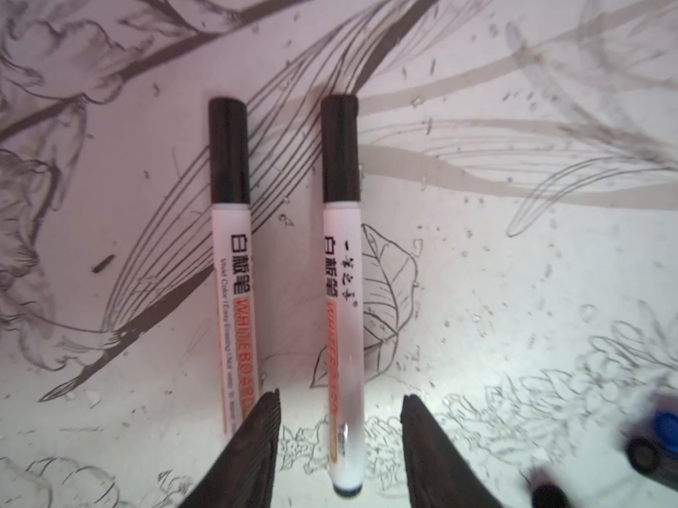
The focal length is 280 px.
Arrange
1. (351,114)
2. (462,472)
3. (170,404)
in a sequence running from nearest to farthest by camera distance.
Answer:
(462,472) < (351,114) < (170,404)

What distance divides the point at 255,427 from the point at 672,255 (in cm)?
15.6

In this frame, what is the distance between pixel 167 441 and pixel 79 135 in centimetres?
12.1

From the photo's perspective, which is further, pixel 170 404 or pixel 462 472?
pixel 170 404

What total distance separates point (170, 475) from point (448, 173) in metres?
0.164

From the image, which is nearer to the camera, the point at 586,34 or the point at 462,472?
the point at 462,472

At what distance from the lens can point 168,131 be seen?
4.26 inches

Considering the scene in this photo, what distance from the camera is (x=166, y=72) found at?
10.6 centimetres

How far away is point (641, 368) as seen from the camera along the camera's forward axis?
111mm

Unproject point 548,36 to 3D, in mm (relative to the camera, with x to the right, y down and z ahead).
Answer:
(75, -73, 100)

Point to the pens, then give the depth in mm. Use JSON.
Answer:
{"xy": [343, 307], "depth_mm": 101}

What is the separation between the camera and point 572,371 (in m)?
0.113

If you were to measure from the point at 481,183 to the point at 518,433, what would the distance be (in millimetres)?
96

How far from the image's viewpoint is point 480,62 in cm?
10.1

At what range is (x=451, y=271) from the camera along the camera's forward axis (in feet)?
0.361

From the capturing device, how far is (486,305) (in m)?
0.111

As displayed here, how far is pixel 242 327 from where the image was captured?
10.5 centimetres

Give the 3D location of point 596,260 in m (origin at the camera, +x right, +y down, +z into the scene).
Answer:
(0.098, 0.002, 0.108)
